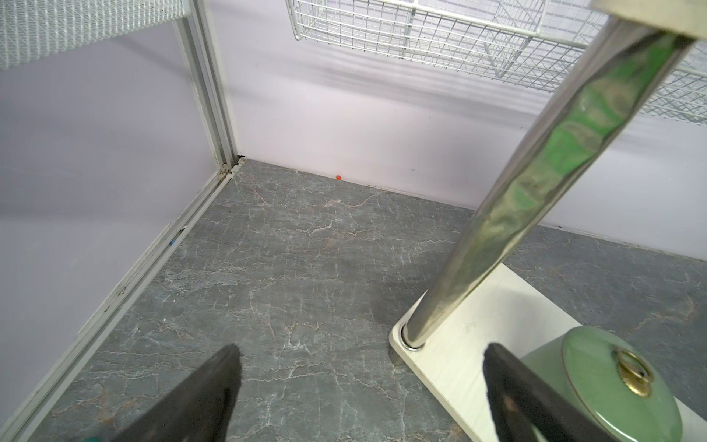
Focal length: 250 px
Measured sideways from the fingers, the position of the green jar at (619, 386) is 19.0 cm to the right.
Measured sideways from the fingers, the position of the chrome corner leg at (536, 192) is 8.7 cm to the right.
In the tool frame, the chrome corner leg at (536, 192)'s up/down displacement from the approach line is 4.4 cm up.
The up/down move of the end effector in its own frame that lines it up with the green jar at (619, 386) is 9.4 cm down.
